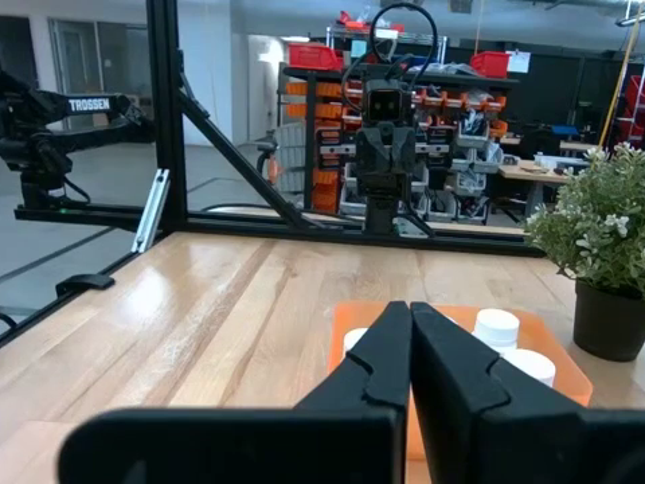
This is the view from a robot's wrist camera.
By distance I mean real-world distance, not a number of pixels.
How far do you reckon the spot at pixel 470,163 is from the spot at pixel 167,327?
212 centimetres
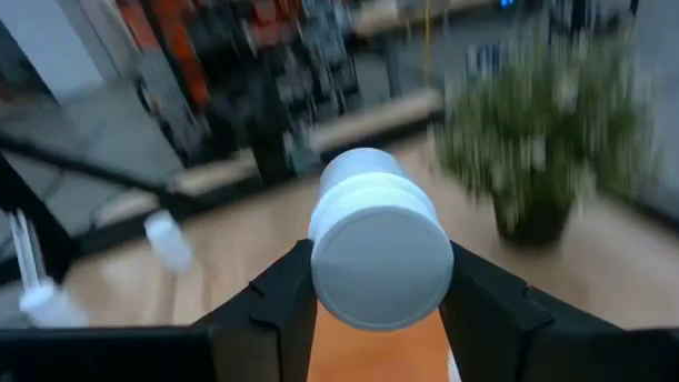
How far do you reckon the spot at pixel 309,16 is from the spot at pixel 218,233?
186 centimetres
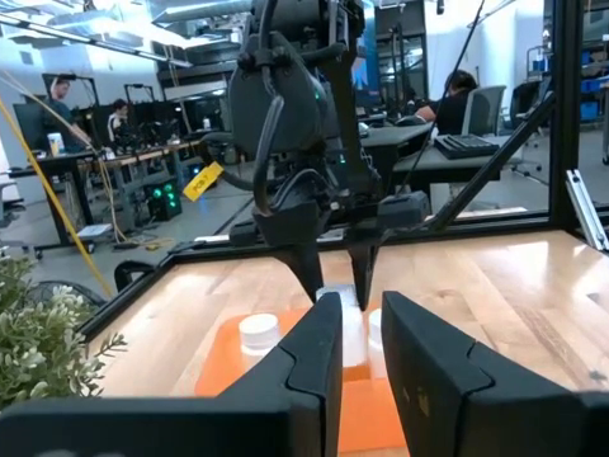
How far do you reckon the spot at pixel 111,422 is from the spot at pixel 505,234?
78 centimetres
